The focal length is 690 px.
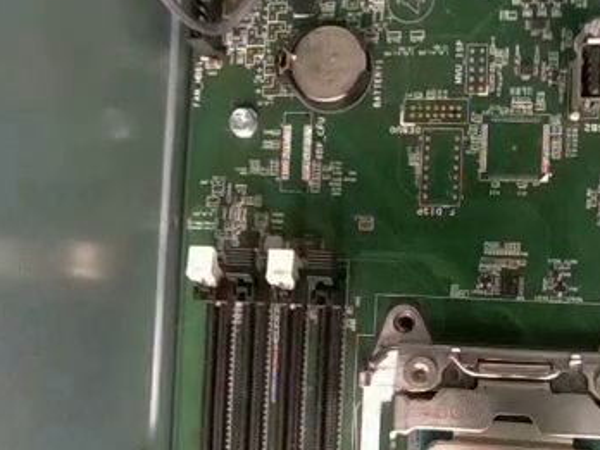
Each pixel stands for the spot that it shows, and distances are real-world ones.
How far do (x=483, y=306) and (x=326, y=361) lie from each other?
42 mm

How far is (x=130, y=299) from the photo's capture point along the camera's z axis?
16.6 centimetres

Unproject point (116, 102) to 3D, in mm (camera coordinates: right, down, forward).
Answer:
(-41, -27, 161)

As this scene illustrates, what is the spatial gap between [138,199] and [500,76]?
0.10 metres

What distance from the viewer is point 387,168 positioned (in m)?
0.18

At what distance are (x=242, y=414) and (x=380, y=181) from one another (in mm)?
70

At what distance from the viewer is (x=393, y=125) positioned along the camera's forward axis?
0.18m

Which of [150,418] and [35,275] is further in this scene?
[150,418]

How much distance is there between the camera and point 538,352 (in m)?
0.16

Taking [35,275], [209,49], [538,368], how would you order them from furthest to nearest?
1. [209,49]
2. [538,368]
3. [35,275]

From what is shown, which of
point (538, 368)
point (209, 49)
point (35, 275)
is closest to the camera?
point (35, 275)

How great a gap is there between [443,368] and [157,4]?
0.12m

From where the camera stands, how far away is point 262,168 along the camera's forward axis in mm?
184

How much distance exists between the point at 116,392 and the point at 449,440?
79mm

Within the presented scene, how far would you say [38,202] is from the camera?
0.13 meters

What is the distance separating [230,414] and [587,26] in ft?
0.42

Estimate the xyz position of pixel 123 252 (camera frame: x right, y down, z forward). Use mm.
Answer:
(-41, 7, 163)

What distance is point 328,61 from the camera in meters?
0.18

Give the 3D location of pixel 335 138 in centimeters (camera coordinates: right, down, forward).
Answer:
(0.9, -2.2, 18.0)

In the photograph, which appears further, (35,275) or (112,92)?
(112,92)

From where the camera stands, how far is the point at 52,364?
0.443ft

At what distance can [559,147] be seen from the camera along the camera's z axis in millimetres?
167

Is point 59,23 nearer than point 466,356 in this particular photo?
Yes
